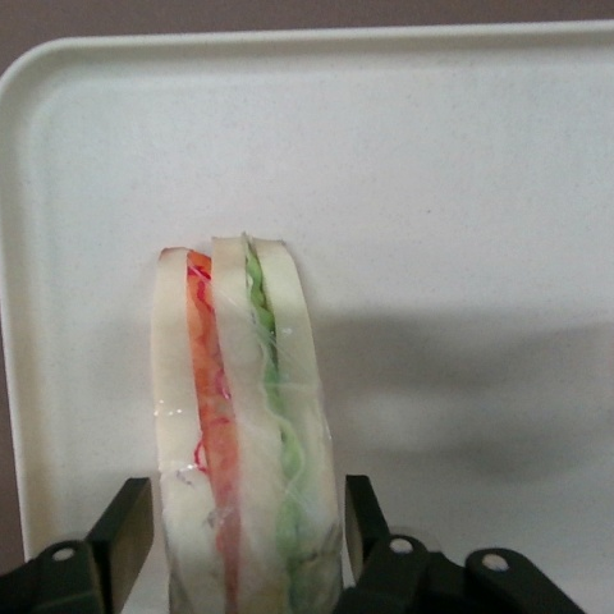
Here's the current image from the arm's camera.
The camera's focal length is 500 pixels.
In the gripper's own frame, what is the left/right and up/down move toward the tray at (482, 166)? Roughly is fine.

9 centimeters right, 10 centimeters up

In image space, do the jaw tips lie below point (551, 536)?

no

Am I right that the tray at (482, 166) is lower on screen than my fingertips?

no

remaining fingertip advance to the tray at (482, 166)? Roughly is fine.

3 centimeters

